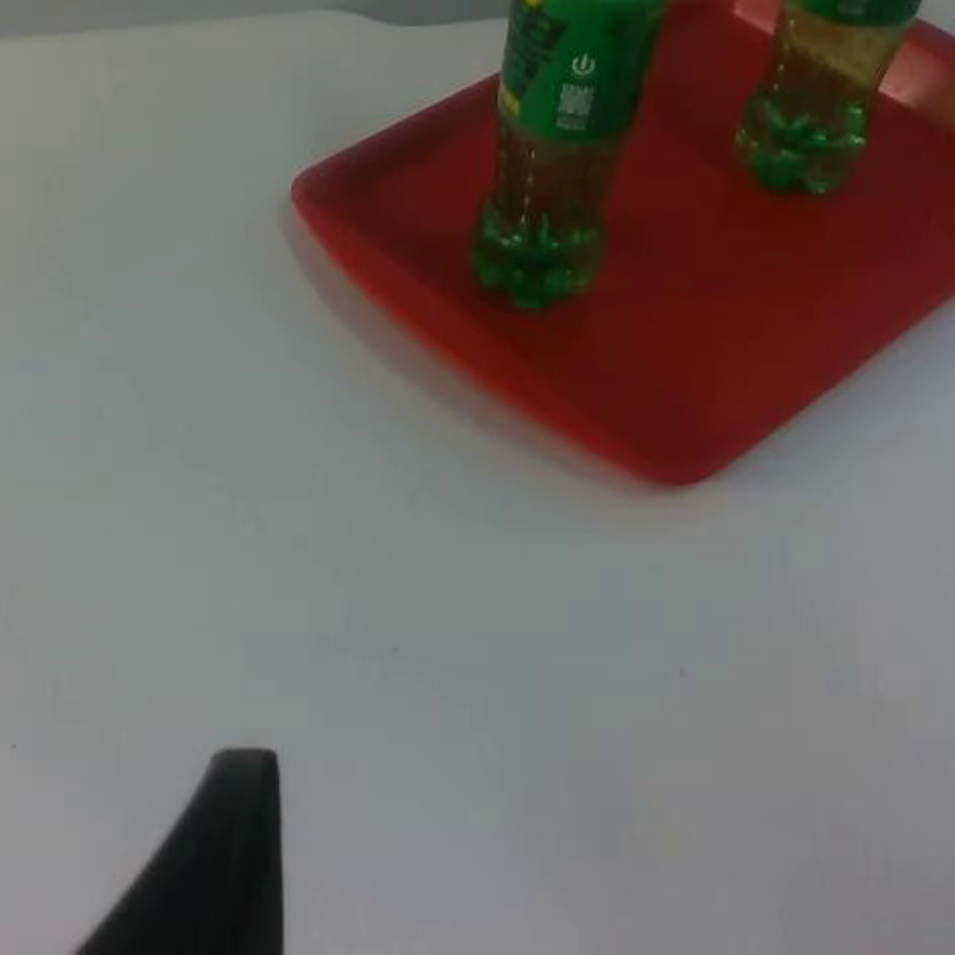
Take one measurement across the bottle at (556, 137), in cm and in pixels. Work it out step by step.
True size ≈ 4.9 cm
Opposite edges: (500, 126), (617, 150)
Size in the image = √((617 - 500)² + (150 - 126)²) = 119 px
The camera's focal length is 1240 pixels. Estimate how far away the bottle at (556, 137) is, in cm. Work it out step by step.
Distance = focal length × true size / size in the image = 1240 × 4.9 / 119 = 51.1 cm
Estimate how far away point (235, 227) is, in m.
0.616
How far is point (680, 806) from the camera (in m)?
0.424
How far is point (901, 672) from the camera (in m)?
0.460
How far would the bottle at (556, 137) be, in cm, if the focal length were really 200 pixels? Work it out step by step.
Distance = focal length × true size / size in the image = 200 × 4.9 / 119 = 8.2 cm
